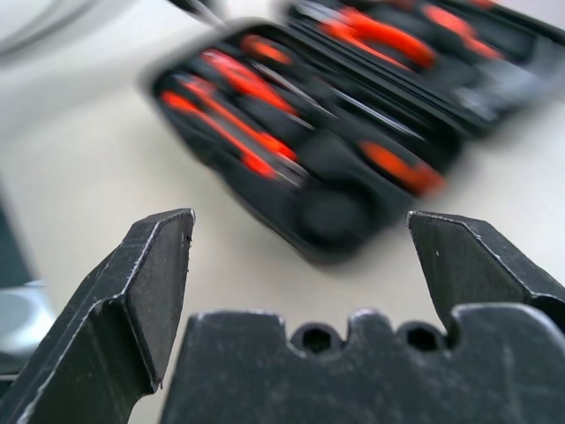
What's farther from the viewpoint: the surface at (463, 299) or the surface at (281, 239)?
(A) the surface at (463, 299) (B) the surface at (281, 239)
B
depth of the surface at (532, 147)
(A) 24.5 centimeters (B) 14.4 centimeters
A
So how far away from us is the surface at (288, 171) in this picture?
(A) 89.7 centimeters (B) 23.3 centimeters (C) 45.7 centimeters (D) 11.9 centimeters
B
